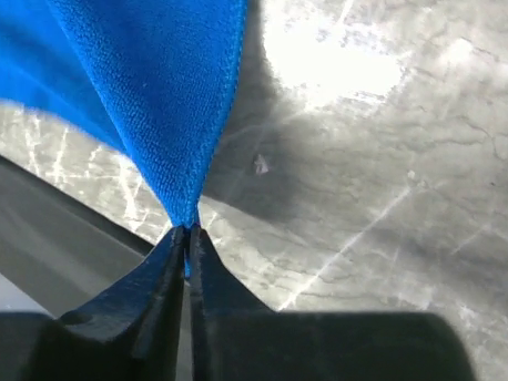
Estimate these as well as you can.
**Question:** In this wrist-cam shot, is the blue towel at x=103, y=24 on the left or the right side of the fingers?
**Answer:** That's left.

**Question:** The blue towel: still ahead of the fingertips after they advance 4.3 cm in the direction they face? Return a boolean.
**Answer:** True

